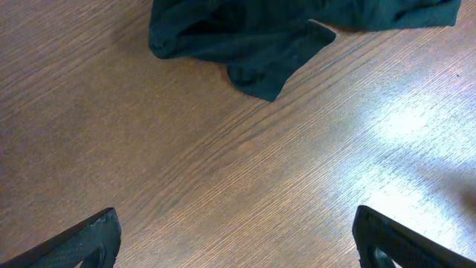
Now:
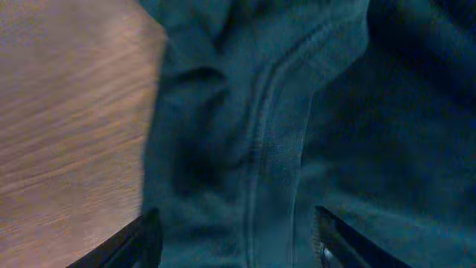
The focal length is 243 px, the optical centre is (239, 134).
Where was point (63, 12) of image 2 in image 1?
out of view
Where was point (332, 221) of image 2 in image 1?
on the gripper
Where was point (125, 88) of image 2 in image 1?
[20, 78]
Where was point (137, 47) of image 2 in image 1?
[23, 56]
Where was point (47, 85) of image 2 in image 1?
out of view
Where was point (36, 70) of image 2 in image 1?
out of view
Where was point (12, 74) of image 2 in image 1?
out of view
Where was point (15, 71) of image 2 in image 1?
out of view
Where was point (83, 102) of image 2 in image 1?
out of view
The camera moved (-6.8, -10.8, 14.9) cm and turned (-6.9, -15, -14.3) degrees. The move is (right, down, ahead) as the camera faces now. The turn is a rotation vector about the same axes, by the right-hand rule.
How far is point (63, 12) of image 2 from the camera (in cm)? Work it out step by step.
In image 1: out of view, so can't triangulate
Depth by eye ~ 12.7 cm
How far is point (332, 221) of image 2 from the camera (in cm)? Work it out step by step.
In image 1: it moves with the camera, so can't triangulate
Depth by eye ~ 7.8 cm
